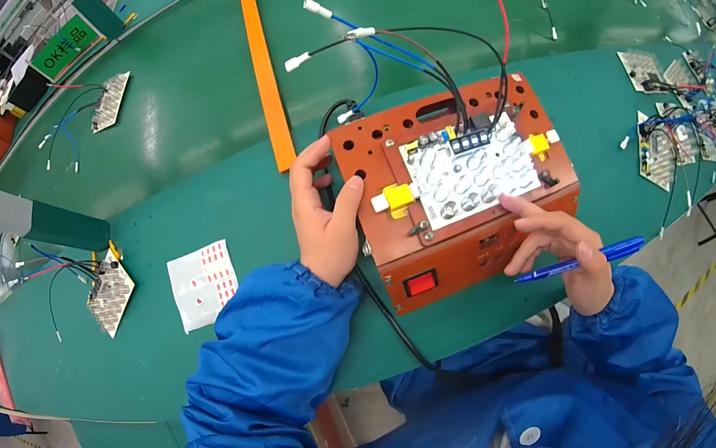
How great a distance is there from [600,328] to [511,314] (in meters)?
0.13

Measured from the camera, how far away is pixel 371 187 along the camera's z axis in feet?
1.02

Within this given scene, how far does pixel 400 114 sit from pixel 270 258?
235mm

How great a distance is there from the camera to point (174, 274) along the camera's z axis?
0.39 meters

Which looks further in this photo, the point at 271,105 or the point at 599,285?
the point at 271,105

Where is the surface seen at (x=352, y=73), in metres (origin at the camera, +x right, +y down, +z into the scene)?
(-0.009, -0.217, 0.420)

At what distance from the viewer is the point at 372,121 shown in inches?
12.83

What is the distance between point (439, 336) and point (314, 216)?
0.21 metres

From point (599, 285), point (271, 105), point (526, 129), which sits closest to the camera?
point (599, 285)

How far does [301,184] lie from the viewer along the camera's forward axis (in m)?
0.31

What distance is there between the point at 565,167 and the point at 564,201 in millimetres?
39

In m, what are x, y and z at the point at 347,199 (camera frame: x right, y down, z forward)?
(-0.010, -0.023, 0.300)

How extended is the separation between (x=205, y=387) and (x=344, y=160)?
0.955 feet

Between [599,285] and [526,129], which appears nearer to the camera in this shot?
[599,285]

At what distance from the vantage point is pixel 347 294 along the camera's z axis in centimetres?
32.0

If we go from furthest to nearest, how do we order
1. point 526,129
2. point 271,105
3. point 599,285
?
point 271,105 → point 526,129 → point 599,285

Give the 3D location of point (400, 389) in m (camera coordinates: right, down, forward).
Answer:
(0.075, 0.305, 0.521)

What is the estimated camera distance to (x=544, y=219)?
24.9 cm

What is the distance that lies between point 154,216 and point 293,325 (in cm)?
30.0

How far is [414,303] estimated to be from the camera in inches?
13.46

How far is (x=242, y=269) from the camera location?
389mm

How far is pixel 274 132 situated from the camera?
1.317ft
